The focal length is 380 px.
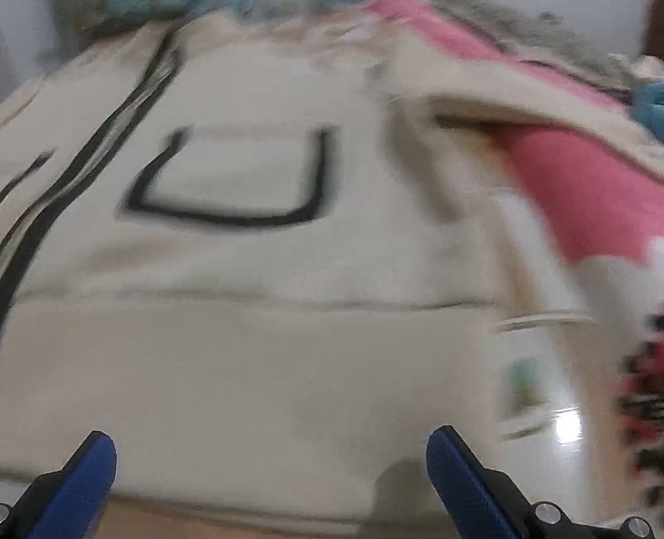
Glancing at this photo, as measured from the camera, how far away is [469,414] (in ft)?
0.405

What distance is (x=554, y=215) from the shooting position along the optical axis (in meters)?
0.236

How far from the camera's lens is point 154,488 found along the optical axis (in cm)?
10.8

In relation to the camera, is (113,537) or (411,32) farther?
(411,32)

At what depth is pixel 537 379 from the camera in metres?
0.144

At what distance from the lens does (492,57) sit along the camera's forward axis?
1.413 feet

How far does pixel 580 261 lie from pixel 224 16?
1.553ft

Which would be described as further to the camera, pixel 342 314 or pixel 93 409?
pixel 342 314

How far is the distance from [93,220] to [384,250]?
151 millimetres

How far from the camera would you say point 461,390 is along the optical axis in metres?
0.130

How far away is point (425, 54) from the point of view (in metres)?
0.356

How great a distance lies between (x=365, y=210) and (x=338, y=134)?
0.296 feet

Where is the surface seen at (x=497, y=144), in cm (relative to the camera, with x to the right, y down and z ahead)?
(14.2, -10.9, 29.3)

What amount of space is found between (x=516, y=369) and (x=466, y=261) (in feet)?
0.173

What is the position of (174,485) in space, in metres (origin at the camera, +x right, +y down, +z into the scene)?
(-0.053, 0.074, 0.109)

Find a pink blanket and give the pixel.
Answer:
(602,190)

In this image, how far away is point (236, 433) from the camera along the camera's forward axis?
0.124 metres

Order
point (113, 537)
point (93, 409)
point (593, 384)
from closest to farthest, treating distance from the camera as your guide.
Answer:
point (113, 537) < point (93, 409) < point (593, 384)
